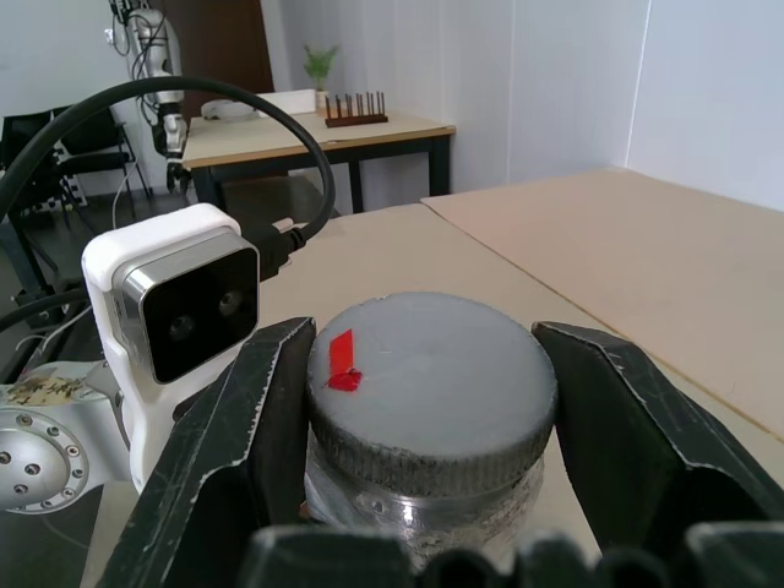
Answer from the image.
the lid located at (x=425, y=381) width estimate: 42 mm
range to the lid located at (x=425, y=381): 85 mm
